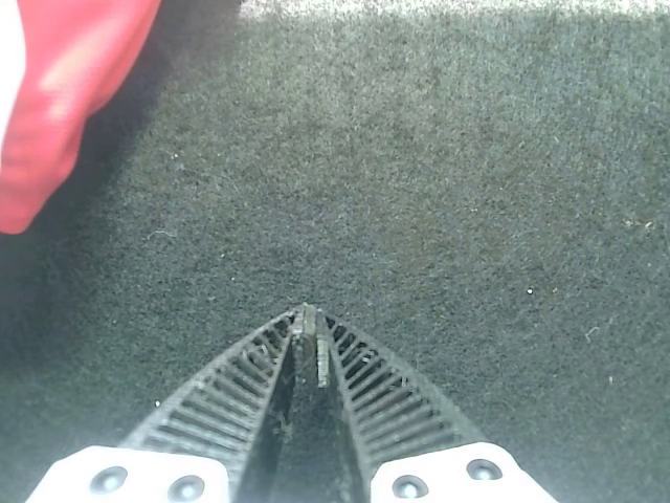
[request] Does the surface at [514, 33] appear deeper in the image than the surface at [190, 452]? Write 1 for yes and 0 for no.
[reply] 1
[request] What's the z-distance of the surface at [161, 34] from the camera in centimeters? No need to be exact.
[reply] 16
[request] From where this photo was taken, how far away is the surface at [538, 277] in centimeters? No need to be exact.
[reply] 15
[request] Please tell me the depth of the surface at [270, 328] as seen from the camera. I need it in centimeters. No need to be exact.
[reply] 12
